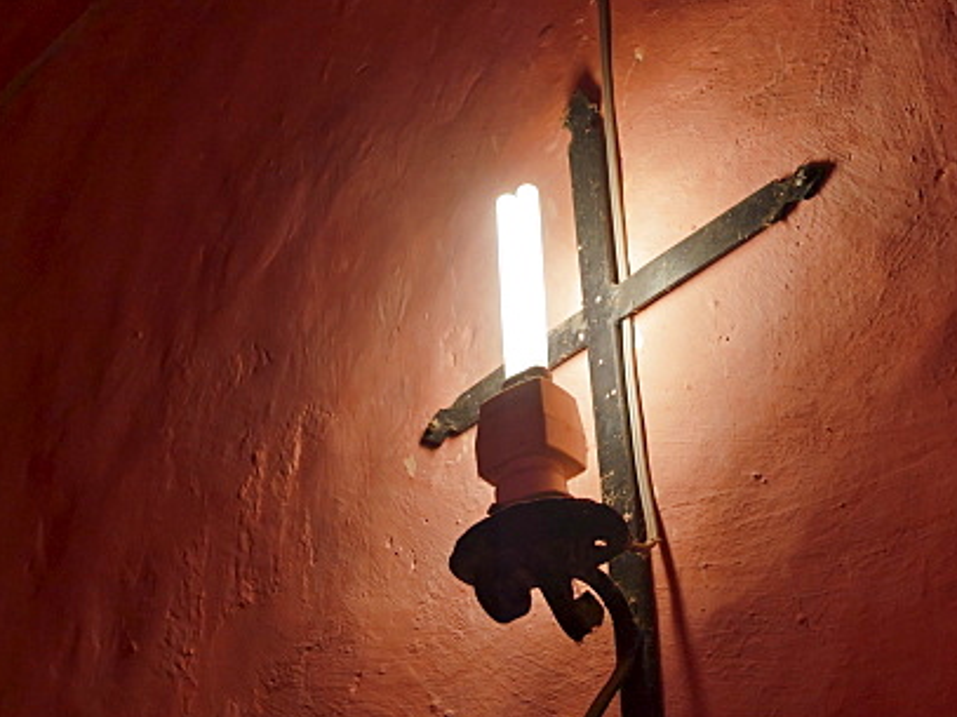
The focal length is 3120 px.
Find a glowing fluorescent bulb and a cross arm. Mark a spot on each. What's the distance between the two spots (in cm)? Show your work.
Glowing fluorescent bulb: at (520, 283), depth ≈ 181.2 cm
Cross arm: at (645, 285), depth ≈ 184.9 cm
Offset in the image plane ≈ 7.3 cm
Depth offset = 184.9 - 181.2 = 3.7 cm
Distance = √(offset in the image plane² + depth offset²) = √(7.3² + 3.7²) = 8.2 cm
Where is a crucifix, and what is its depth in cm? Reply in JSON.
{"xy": [596, 534], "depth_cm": 167.5}
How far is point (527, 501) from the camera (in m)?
1.672
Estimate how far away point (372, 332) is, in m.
2.085
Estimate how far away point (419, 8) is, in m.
2.245
